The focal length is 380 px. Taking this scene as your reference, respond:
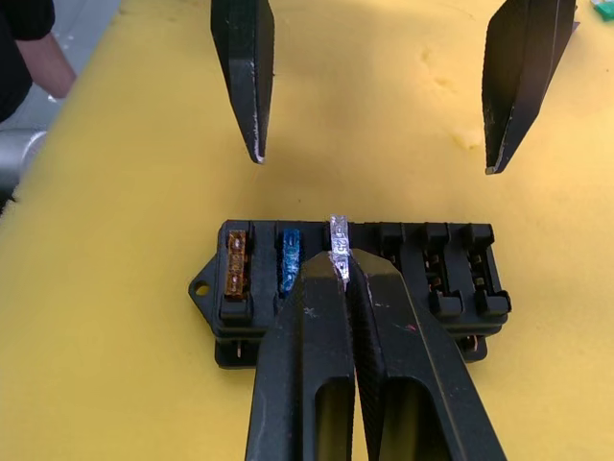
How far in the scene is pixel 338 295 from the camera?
7.2 cm

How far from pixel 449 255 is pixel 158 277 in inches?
3.88

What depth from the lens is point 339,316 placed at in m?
0.067

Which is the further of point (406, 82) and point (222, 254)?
point (406, 82)

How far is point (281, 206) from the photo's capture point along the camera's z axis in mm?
149

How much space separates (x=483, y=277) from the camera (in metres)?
0.127

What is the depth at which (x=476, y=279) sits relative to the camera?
0.416 ft

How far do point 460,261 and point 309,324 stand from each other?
79 millimetres

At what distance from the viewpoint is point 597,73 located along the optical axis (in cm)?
20.4

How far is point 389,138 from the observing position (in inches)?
6.68

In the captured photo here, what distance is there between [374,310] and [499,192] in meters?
0.119

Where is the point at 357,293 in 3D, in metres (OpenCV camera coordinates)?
(0.010, 0.012, 0.078)

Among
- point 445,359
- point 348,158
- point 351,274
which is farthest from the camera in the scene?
point 348,158

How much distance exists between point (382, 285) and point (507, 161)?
0.070 meters

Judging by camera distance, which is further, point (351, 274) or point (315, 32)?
point (315, 32)

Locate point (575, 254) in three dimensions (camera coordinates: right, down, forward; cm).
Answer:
(10.5, 0.9, 15.2)

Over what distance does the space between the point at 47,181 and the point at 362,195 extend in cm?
12.2

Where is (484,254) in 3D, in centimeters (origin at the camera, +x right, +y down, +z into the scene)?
(5.8, 0.8, 12.9)

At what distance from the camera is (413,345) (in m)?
0.064

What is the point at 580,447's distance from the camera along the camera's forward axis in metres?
0.122

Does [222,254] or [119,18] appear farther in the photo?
[119,18]

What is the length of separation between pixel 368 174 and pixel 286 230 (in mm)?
55

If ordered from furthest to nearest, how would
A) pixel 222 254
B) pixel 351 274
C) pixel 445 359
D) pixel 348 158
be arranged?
1. pixel 348 158
2. pixel 222 254
3. pixel 351 274
4. pixel 445 359
